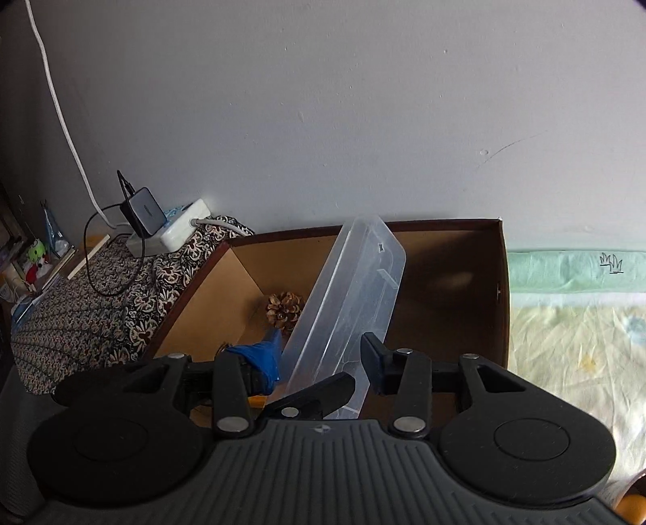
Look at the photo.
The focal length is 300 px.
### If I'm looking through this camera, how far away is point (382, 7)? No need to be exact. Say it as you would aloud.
seventeen centimetres

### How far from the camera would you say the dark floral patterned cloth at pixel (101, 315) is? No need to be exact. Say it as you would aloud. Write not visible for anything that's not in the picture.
thirty-four centimetres

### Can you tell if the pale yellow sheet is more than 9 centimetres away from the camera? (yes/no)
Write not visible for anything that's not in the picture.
yes

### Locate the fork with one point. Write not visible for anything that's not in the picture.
not visible

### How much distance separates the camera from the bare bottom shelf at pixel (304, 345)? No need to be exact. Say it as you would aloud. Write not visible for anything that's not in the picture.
not visible

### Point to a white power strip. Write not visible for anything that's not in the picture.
(183, 226)

